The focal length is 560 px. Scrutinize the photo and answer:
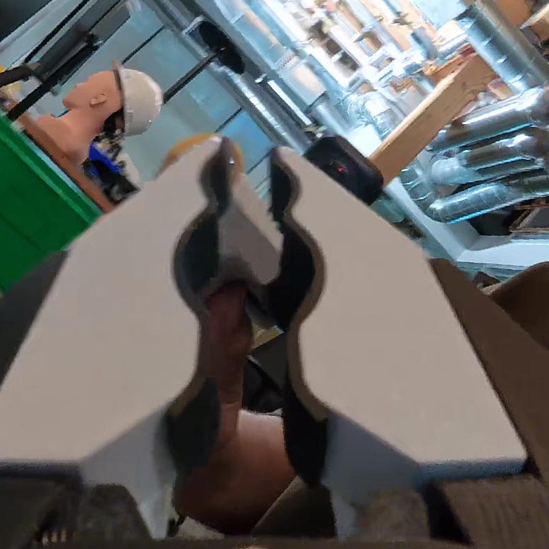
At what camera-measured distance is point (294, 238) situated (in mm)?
104

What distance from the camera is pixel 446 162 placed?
13.062 ft

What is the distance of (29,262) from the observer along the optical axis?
521 millimetres

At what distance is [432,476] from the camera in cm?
6.8

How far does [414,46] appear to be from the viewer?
3109 mm

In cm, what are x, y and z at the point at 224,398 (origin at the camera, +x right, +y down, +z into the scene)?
(-2.4, 5.6, 27.5)

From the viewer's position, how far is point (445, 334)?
8.3 centimetres

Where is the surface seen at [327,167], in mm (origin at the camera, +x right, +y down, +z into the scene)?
(28, -59, 298)

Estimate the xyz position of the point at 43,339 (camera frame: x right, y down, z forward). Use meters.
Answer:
(-0.032, 0.008, 0.080)

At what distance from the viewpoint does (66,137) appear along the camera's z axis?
1.740 meters

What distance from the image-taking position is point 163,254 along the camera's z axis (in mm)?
95

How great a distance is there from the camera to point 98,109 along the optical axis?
175.8cm
